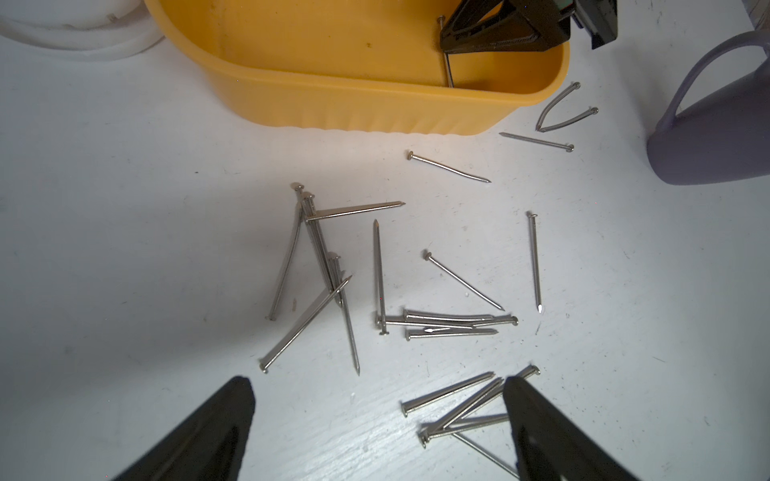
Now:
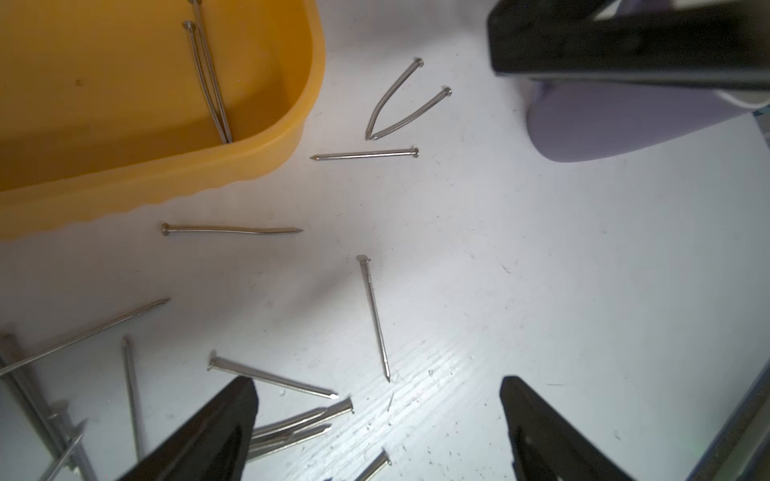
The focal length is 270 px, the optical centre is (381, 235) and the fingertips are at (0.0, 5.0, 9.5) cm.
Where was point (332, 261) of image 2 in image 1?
[506, 210]
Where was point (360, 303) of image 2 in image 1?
[523, 247]
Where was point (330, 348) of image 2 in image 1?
[500, 272]
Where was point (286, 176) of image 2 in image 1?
[482, 142]
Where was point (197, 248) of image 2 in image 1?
[424, 174]
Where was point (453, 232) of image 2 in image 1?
[590, 215]
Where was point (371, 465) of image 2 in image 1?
[521, 372]
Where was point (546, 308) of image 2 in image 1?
[655, 294]
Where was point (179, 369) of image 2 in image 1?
[404, 255]
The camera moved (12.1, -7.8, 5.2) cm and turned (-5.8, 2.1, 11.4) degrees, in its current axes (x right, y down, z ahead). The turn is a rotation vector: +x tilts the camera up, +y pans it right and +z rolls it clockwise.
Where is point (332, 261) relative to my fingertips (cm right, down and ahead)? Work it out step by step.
Match in image 1: (506, 210)
Lens distortion: small
Corrected for the turn = (506, 210) rotated by (5.8, -2.1, -11.4) degrees = (486, 159)
Disparity in x = 486 - 332 = 154 px
Pixels from centre = 486 - 381 = 105 px
Depth = (focal length * move right - pixels from centre * move ahead) / disparity = (270 * 12.1 - 105 * 5.2) / 154 = (3267 - 546) / 154 = 2721 / 154 = 17.7 cm
Right of the camera = (x - centre x) * depth / focal length = (332 - 381) * 17.7 / 270 = -3.2 cm
Down from the camera = (y - centre y) * depth / focal length = (261 - 235) * 17.7 / 270 = 1.7 cm
From the fingertips = (right, down, depth) - fingertips = (-3.2, 1.7, 17.7) - (0.0, 5.0, 9.5) = (-3.2, -3.3, 8.2) cm
Between the fingers? no
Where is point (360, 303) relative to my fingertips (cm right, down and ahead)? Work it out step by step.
Match in image 1: (523, 247)
Lens distortion: small
Corrected for the turn = (523, 247) rotated by (5.8, -2.1, -11.4) degrees = (508, 193)
Disparity in x = 508 - 360 = 148 px
Pixels from centre = 508 - 381 = 127 px
Depth = (focal length * move right - pixels from centre * move ahead) / disparity = (270 * 12.1 - 127 * 5.2) / 148 = (3267 - 660.4) / 148 = 2606.6 / 148 = 17.6 cm
Right of the camera ≈ -1.4 cm
Down from the camera ≈ 4.1 cm
From the fingertips = (right, down, depth) - fingertips = (-1.4, 4.1, 17.6) - (0.0, 5.0, 9.5) = (-1.4, -0.9, 8.1) cm
Between the fingers? no
